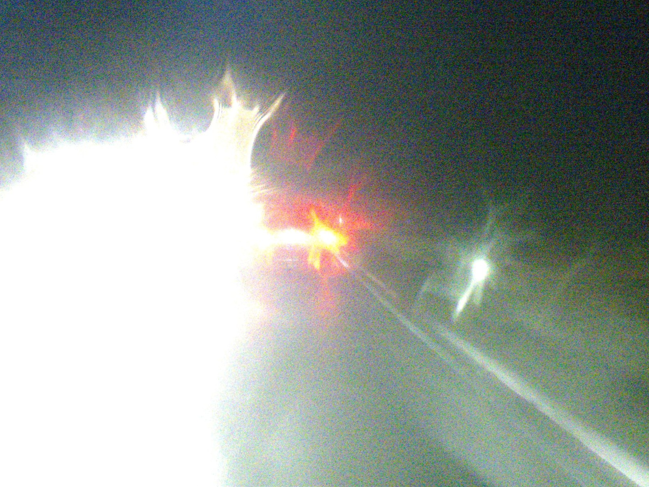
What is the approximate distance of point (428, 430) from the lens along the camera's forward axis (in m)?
9.71

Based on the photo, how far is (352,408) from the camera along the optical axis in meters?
10.7

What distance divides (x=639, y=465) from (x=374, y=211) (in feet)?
75.5

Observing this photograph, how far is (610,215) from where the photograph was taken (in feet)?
102

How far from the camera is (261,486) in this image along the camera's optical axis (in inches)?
296

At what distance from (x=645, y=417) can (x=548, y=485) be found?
5.24 feet

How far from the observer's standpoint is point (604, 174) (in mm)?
32440

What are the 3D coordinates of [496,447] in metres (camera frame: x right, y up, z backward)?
(1.09, -1.29, -8.88)

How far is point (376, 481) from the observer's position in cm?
774

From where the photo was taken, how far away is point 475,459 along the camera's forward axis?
8542 millimetres

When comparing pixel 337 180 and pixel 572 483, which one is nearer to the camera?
pixel 572 483

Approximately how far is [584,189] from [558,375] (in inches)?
963

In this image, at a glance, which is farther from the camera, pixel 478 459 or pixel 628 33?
pixel 628 33

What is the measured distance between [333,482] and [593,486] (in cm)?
147

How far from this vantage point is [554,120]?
3563 centimetres

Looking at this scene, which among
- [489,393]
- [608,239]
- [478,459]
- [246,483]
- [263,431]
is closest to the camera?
[246,483]

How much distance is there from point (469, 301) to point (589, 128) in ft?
48.0

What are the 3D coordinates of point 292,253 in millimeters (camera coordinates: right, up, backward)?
(-718, -211, -31132)

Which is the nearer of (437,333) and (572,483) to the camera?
(572,483)

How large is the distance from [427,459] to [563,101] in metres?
28.4

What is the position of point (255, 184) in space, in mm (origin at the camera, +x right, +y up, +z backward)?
(-1522, 1298, -30865)

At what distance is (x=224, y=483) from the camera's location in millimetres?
7838

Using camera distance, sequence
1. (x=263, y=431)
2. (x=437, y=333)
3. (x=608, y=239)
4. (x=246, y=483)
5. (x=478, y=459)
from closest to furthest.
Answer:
1. (x=246, y=483)
2. (x=478, y=459)
3. (x=263, y=431)
4. (x=437, y=333)
5. (x=608, y=239)
